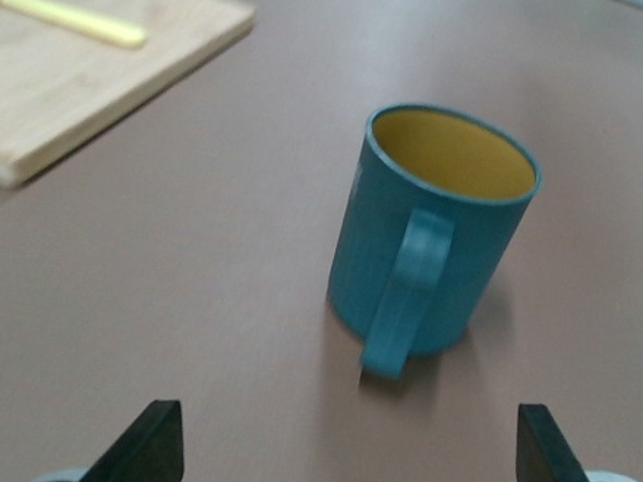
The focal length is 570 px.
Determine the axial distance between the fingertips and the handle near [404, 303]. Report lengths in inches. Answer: Roughly 2.3 in.
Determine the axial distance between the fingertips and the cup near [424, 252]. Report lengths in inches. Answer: Roughly 2.0 in.
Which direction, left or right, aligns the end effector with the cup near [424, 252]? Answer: For the cup near [424, 252], it's right.
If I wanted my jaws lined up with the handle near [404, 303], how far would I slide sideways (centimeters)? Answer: Roughly 1.7 cm to the right for the handle near [404, 303].
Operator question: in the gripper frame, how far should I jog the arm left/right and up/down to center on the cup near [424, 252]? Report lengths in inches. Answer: In the gripper's own frame, pointing the fingers straight at the cup near [424, 252] calls for a shift of 0.9 in to the right and 1.5 in up.
